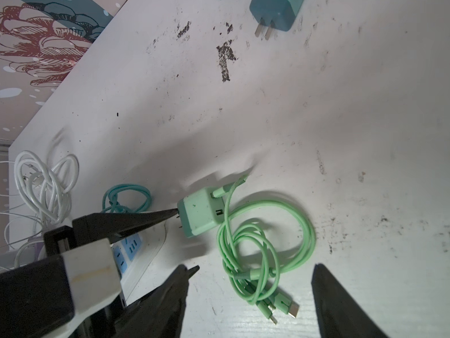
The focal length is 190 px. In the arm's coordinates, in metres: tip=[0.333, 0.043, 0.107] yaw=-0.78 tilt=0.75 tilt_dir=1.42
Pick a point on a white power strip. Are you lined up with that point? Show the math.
White power strip: at (135, 253)
Going straight down, the gripper lands at: (298, 232)
Offset right in the picture: about -0.200 m
Offset up in the picture: about -0.037 m
Picture right, in the arm's axes = (cos(yaw), sin(yaw)) = (cos(-0.78), sin(-0.78)) = (0.711, -0.703)
Picture up, in the arm's axes = (-sin(yaw), cos(yaw)) = (0.703, 0.711)
Move = offset right * picture right + offset up * picture up = -0.200 * (0.711, -0.703) + (-0.037) * (0.703, 0.711) = (-0.168, 0.114) m
New position = tip + move = (0.333, 0.043) + (-0.168, 0.114) = (0.165, 0.157) m
Length of the move = sqrt((-0.168)^2 + 0.114^2) = 0.203 m
Lined up (within 0.02 m)? 0.203 >= 0.02, so no
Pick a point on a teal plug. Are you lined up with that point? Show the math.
Teal plug: at (274, 10)
Going straight down, the gripper lands at: (298, 232)
Offset right in the picture: about -0.010 m
Offset up in the picture: about 0.192 m
Picture right, in the arm's axes = (cos(yaw), sin(yaw)) = (cos(-0.78), sin(-0.78)) = (0.711, -0.703)
Picture up, in the arm's axes = (-sin(yaw), cos(yaw)) = (0.703, 0.711)
Move = offset right * picture right + offset up * picture up = -0.010 * (0.711, -0.703) + 0.192 * (0.703, 0.711) = (0.128, 0.144) m
New position = tip + move = (0.333, 0.043) + (0.128, 0.144) = (0.461, 0.187) m
Length of the move = sqrt(0.128^2 + 0.144^2) = 0.193 m
Lined up (within 0.02 m)? 0.193 >= 0.02, so no
